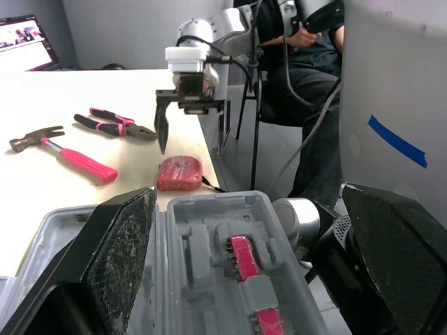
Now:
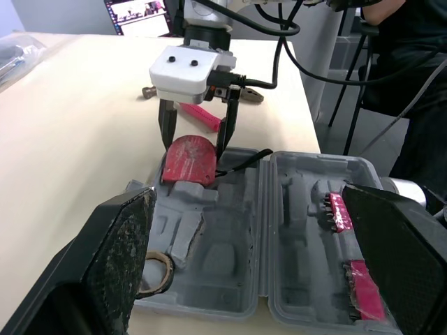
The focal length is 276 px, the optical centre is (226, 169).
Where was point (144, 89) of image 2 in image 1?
[11, 142]
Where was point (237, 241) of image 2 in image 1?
[137, 321]
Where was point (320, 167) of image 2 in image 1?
[220, 208]
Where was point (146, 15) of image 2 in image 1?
[18, 43]
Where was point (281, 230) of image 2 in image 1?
[186, 293]
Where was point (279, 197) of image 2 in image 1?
[180, 252]
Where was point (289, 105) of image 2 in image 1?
[185, 139]
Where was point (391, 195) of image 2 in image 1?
on the gripper
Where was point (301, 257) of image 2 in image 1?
[208, 321]
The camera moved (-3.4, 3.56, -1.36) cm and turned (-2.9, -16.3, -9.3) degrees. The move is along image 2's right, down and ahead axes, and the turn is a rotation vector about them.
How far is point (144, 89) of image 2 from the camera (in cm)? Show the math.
In image 1: (11, 142)
Lens distortion: too large to triangulate
Depth ≈ 45.9 cm
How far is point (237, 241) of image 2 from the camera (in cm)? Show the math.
In image 1: (137, 321)
Lens distortion: small
With the camera's turn undone = (137, 321) rotated by (2.9, 16.3, 9.3) degrees = (199, 286)
Shift in y = 286 − 241 = 45 px
Pixels from centre = 286 − 169 = 117 px
Depth = (focal length × move down − pixels from centre × move ahead) / shift = (276 × 3.56 − 117 × (-1.36)) / 45 = (982.56 − (-159.12)) / 45 = 1141.68 / 45 = 25.4 cm
